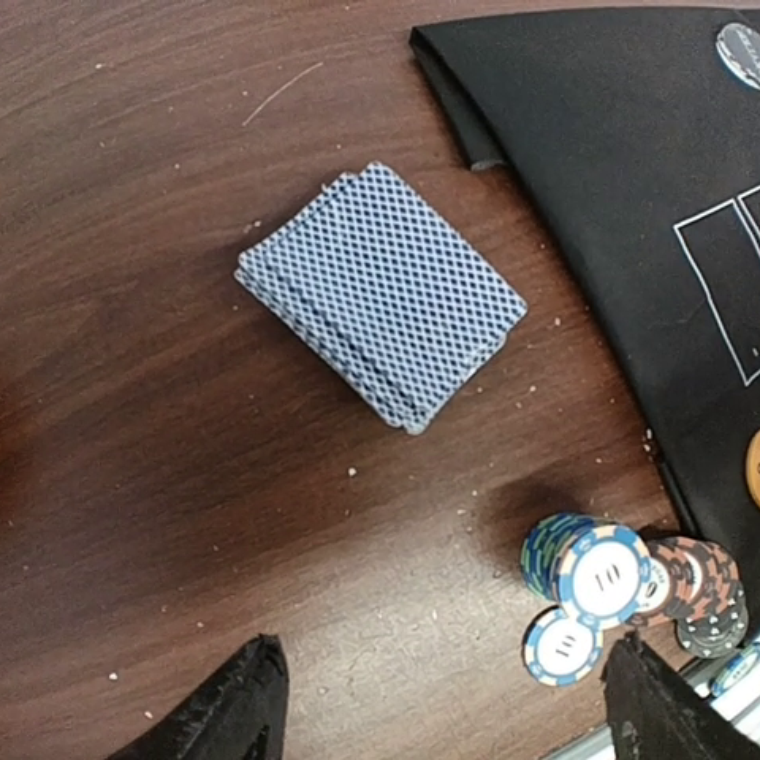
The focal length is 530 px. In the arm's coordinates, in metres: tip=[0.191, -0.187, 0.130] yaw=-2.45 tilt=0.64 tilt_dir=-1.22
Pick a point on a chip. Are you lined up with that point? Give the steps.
Chip: at (561, 648)
Spot straight below the gripper: (377, 570)
Error right in the image ≈ 0.083 m
Error up in the image ≈ -0.043 m
Image right, in the arm's axes = (cos(yaw), sin(yaw)) = (cos(-2.45), sin(-2.45)) = (-0.770, -0.638)
Image up, in the arm's axes = (-sin(yaw), cos(yaw)) = (0.638, -0.770)
Move = error right · image right + error up · image up = 0.083 · (-0.770, -0.638) + (-0.043) · (0.638, -0.770) = (-0.091, -0.020) m
Target = tip + move = (0.191, -0.187) + (-0.091, -0.020) = (0.100, -0.207) m
Length of the move = √((-0.091)² + (-0.020)²) = 0.093 m
Lined up (within 0.02 m)? 0.093 ≥ 0.02, so no
